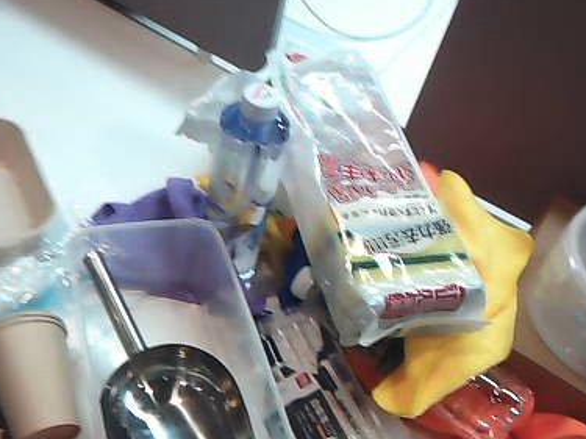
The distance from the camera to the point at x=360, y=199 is 23 in.
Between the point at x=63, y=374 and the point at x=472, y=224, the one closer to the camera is the point at x=63, y=374.
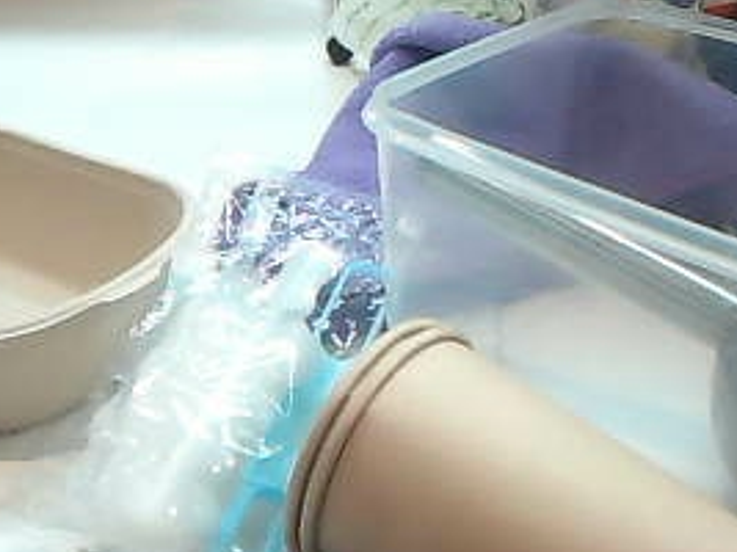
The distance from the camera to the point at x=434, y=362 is 12 in.
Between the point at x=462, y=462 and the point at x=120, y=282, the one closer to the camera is the point at x=462, y=462.
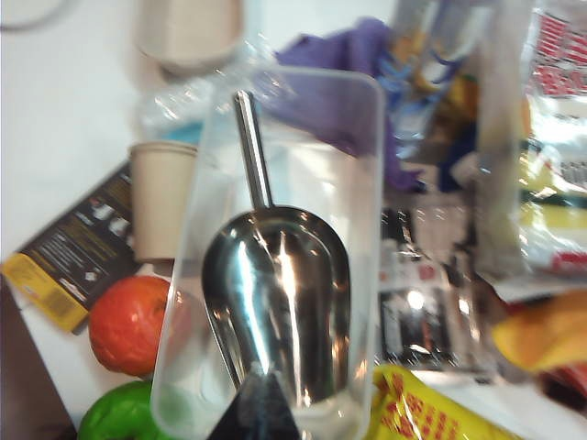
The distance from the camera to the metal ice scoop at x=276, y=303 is 13 in.
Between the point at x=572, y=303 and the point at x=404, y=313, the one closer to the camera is the point at x=572, y=303.
